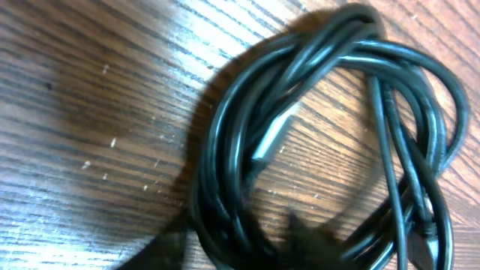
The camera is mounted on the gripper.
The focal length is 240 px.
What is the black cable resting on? The black cable is resting on a brown wooden surface.
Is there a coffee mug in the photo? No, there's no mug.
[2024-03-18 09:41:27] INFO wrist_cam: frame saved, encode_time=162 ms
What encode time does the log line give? 162 ms
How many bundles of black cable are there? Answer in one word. One
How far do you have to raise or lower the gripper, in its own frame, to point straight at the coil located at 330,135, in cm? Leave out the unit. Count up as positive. +2.2
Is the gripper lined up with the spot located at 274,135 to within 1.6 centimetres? no
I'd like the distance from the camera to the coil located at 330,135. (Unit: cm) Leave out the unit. 11.4
